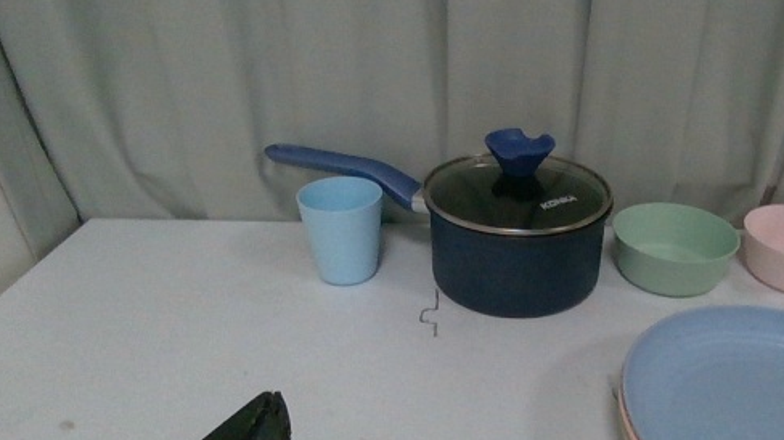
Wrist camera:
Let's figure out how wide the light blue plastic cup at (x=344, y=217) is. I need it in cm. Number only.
6.4
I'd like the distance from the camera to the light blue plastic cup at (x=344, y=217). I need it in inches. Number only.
21.6
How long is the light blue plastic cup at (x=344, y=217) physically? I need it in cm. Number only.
10.1
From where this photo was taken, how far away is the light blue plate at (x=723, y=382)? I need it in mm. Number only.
472
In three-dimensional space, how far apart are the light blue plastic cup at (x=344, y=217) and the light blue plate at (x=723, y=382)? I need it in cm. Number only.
33.0
